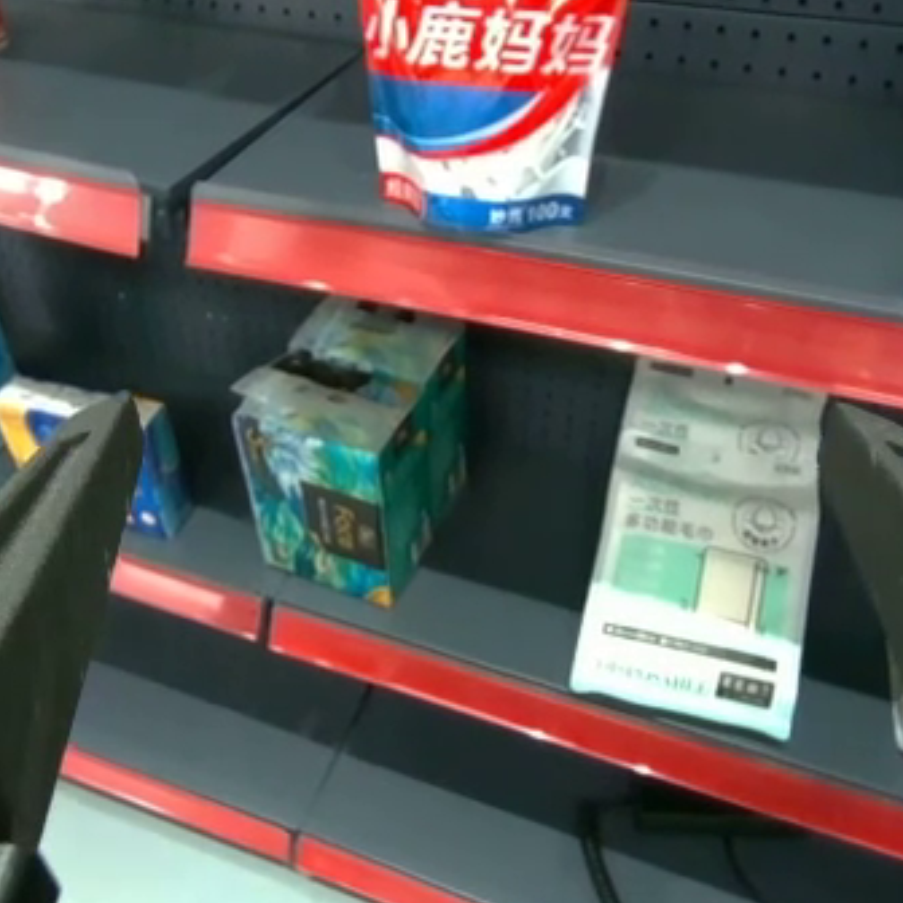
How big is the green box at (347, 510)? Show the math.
True size ≈ 21.2 cm
Endpoints: (309, 357), (369, 599)
Size in pixels = √((369 − 309)² + (599 − 357)²) = 249 px
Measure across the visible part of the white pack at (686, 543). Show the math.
True size ≈ 16.6 cm
Endpoints: (604, 526), (812, 569)
Size in pixels = √((812 − 604)² + (569 − 526)²) = 212 px
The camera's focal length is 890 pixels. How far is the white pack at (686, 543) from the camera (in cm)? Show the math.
Depth = focal length × true size ÷ size in pixels = 890 × 16.6 ÷ 212 = 69.7 cm
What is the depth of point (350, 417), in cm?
66.4
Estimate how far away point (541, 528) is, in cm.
82.7
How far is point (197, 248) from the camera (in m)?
0.519
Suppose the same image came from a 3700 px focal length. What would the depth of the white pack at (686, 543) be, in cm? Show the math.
Depth = focal length × true size ÷ size in pixels = 3700 × 16.6 ÷ 212 = 289.7 cm
